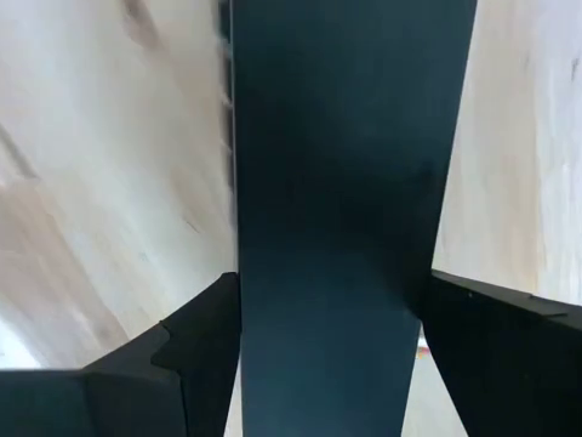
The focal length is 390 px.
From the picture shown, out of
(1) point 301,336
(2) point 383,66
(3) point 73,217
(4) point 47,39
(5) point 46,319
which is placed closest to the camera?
(2) point 383,66

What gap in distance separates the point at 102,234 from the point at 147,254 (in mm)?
21

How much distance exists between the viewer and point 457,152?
16.6cm

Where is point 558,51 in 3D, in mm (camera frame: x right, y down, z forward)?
(102, -64, 150)

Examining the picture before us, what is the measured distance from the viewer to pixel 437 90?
8.6 cm

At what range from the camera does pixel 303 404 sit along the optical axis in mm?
113

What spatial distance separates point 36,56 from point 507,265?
0.221 m

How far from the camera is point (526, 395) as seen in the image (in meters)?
0.068

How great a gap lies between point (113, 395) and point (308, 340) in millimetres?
72

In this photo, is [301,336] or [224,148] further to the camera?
[224,148]

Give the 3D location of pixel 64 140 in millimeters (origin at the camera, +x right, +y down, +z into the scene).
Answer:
(-90, -31, 155)

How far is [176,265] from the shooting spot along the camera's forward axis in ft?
0.600

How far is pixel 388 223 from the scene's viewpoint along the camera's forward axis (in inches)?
3.74

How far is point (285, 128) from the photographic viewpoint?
88mm

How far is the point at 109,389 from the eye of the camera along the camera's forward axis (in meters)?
0.038

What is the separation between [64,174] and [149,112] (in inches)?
1.81

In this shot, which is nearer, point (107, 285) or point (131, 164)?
point (131, 164)

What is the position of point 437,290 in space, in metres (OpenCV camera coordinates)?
(0.035, 0.018, 0.095)

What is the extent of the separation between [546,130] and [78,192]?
0.198 metres

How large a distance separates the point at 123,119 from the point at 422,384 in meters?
0.208

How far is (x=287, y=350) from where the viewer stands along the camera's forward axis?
0.106 m

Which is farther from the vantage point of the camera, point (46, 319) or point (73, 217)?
point (46, 319)

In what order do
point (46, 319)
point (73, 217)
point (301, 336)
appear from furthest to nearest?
point (46, 319) > point (73, 217) > point (301, 336)
